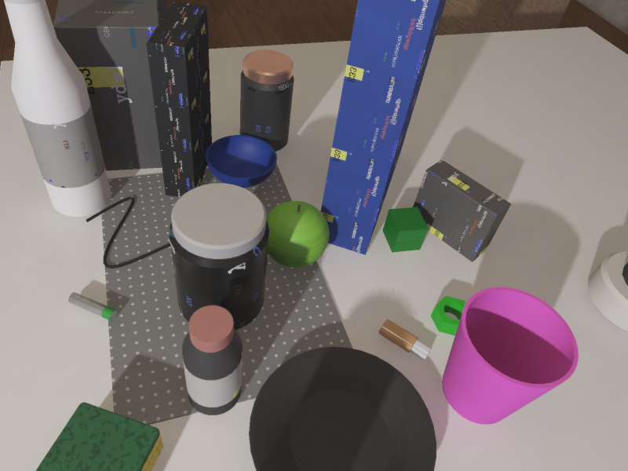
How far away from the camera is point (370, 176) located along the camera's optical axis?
470 millimetres

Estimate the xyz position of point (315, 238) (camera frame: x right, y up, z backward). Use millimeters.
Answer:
(1, -3, -482)

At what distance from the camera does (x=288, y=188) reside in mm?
604

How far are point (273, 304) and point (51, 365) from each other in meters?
0.194

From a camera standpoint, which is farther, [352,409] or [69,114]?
[69,114]

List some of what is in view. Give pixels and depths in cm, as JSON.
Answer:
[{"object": "plug", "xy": [404, 339], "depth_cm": 46.3}, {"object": "bottle", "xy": [213, 361], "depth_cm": 35.1}, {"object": "jar", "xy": [220, 251], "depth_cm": 37.6}, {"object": "battery", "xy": [93, 306], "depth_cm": 44.8}]

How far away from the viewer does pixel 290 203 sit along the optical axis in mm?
496

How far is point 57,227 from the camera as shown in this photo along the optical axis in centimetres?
52.1

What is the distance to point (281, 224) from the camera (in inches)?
18.85

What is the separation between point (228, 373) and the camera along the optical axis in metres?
0.364

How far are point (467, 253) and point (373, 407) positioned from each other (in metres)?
0.216

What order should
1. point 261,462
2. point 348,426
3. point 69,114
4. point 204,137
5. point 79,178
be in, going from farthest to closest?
1. point 204,137
2. point 79,178
3. point 69,114
4. point 348,426
5. point 261,462

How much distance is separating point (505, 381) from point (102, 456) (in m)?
0.283

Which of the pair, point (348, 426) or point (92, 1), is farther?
point (92, 1)

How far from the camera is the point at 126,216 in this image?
0.538 metres

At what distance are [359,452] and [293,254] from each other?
7.18 inches

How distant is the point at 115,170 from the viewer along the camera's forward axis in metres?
0.589

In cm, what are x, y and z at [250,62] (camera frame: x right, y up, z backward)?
(-7.2, 19.5, -57.2)
